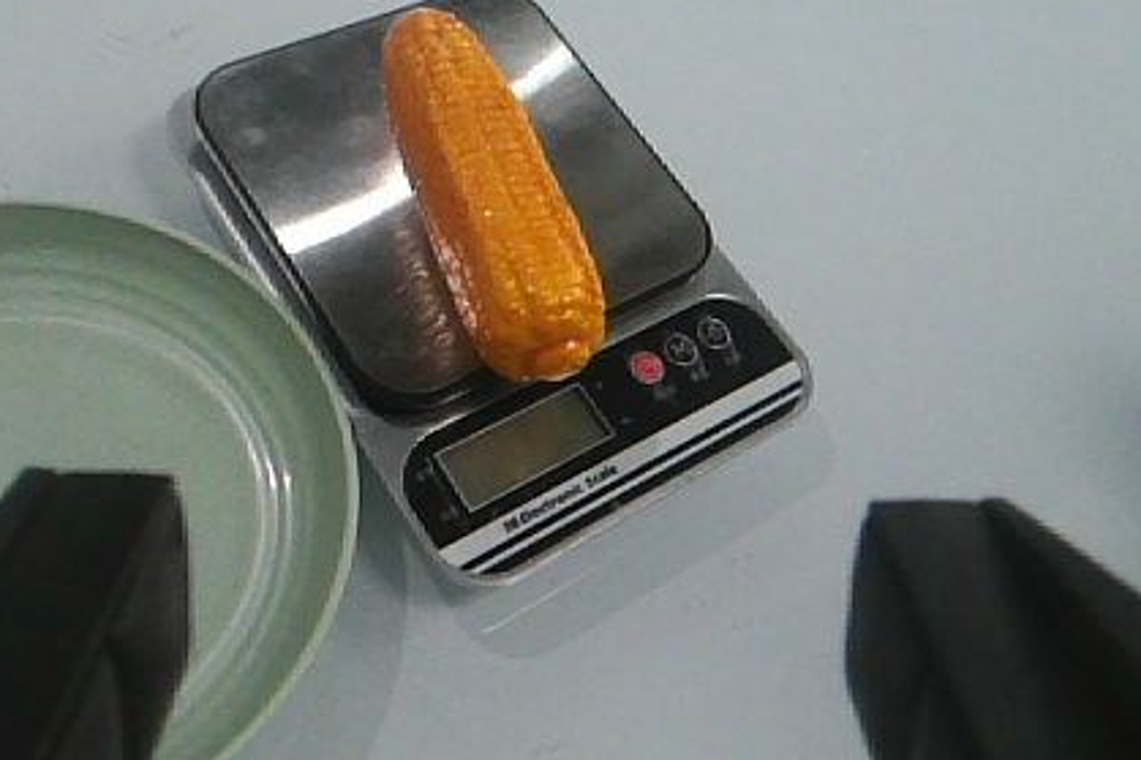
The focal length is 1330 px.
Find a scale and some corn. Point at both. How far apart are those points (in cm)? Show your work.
Scale: pixel (502, 472), depth ≈ 39.9 cm
Corn: pixel (502, 227), depth ≈ 38.5 cm
Difference across the image ≈ 7.3 cm
Depth difference = 39.9 - 38.5 = 1.4 cm
Distance = sqrt(difference across the image^2 + depth difference^2) = sqrt(7.3^2 + 1.4^2) = 7.4 cm
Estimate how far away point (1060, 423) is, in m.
0.481
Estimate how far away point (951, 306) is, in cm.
50.2
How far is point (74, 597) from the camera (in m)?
0.091
